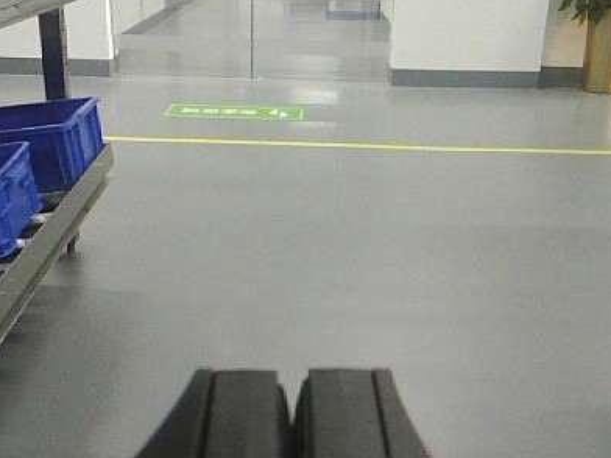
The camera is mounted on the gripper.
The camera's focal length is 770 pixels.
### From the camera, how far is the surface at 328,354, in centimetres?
about 190.7 cm

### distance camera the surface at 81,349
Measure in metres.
about 1.880 m

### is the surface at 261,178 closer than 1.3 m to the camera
no

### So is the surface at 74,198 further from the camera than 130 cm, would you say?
yes

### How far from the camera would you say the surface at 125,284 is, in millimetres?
about 2217 mm

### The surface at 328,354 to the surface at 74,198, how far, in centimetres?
about 73.3 cm

